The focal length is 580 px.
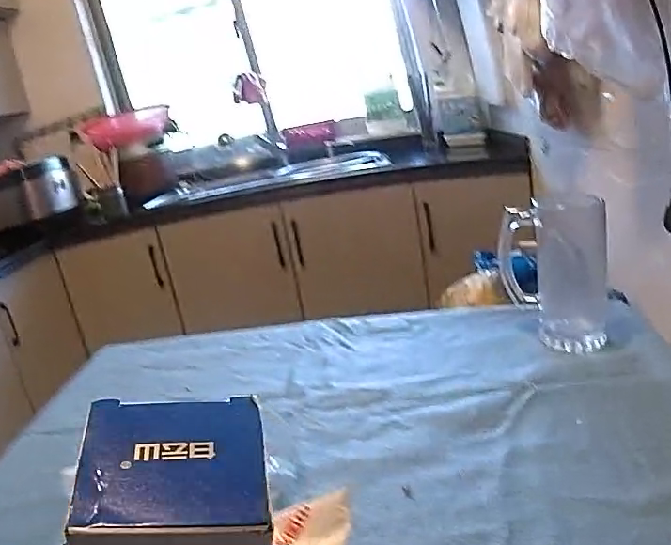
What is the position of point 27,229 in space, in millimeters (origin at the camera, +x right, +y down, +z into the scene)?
(-952, -171, 1643)

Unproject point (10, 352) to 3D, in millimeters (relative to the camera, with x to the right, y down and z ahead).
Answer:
(-859, 192, 1352)

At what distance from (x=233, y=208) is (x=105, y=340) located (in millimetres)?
614

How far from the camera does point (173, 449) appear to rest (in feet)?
0.31

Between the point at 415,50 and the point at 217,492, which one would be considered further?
the point at 415,50

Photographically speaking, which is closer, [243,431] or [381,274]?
[243,431]

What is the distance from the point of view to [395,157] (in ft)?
5.74

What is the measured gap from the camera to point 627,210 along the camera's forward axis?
0.93 metres

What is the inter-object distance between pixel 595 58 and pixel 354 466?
646 mm

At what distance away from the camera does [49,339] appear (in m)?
1.54

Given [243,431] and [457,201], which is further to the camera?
[457,201]

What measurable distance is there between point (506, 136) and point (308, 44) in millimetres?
805

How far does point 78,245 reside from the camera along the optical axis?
1650 mm

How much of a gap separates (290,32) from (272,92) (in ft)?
0.82

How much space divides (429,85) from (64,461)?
5.797ft

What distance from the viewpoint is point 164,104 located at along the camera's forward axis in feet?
6.99

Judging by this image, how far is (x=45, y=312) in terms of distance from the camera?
154.7cm

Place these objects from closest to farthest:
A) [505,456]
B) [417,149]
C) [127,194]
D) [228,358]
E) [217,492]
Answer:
[217,492]
[505,456]
[228,358]
[127,194]
[417,149]

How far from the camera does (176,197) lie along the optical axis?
180.0cm

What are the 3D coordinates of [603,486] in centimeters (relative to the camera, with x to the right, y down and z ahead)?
(20.5, 13.7, 37.0)

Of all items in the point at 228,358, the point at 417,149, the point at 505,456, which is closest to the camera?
the point at 505,456

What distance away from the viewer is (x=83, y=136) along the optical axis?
2074 mm

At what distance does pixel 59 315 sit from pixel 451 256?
1182 mm
